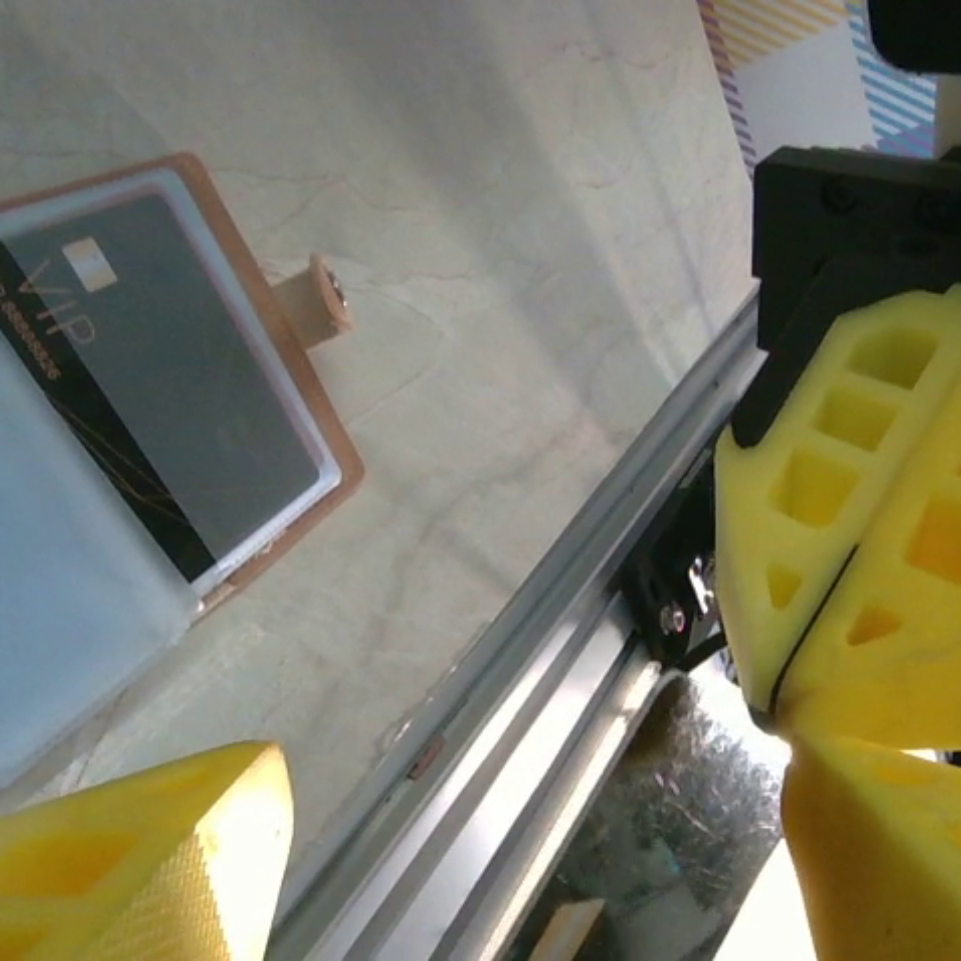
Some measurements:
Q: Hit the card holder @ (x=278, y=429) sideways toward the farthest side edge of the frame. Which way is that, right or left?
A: Right.
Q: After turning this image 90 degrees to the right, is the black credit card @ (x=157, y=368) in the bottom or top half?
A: Top.
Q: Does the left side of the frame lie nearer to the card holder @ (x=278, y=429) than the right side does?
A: Yes.
